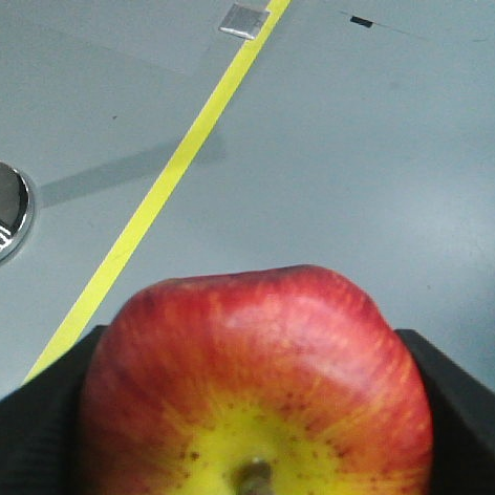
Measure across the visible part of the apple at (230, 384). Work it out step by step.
True size ≈ 6.0 cm
Endpoints: (83, 384), (422, 384)
Size in the image = 422 - 83 = 339 px
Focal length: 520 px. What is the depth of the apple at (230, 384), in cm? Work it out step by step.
Distance from the camera = focal length * true size / size in the image = 520 * 6.0 / 339 = 9.2 cm
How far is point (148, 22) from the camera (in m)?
1.555
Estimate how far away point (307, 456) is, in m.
0.088
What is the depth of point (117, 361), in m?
0.088
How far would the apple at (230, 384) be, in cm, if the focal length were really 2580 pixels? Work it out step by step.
Distance from the camera = focal length * true size / size in the image = 2580 * 6.0 / 339 = 45.7 cm
